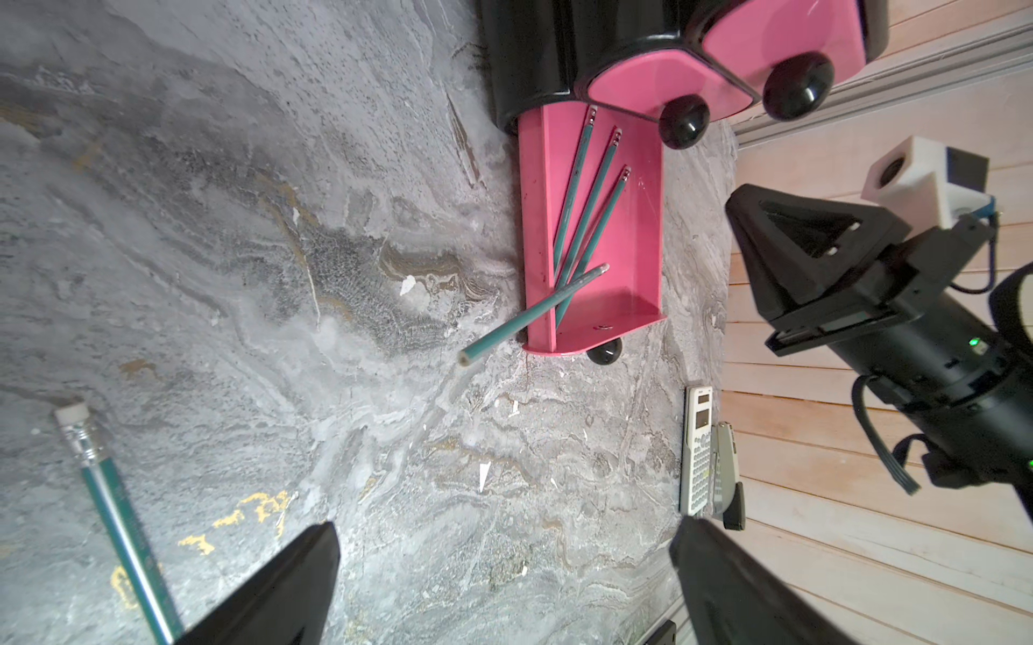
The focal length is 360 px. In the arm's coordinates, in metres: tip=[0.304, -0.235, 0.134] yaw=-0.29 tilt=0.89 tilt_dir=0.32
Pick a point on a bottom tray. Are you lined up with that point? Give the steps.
Bottom tray: pixel (615, 305)
Going straight down, the gripper lands at: (337, 436)
Offset right in the image ≈ 0.239 m
Offset up in the image ≈ 0.068 m
Image right, in the arm's axes = (cos(yaw), sin(yaw)) = (cos(-0.29), sin(-0.29)) = (0.958, -0.286)
Image up, in the arm's axes = (-sin(yaw), cos(yaw)) = (0.286, 0.958)
Move = offset right * image right + offset up * image up = 0.239 * (0.958, -0.286) + 0.068 * (0.286, 0.958) = (0.248, -0.003) m
Goal = tip + move = (0.304, -0.235) + (0.248, -0.003) = (0.552, -0.238) m
Length of the move = sqrt(0.248^2 + (-0.003)^2) = 0.248 m
Lined up (within 0.02 m)? 0.248 >= 0.02, so no
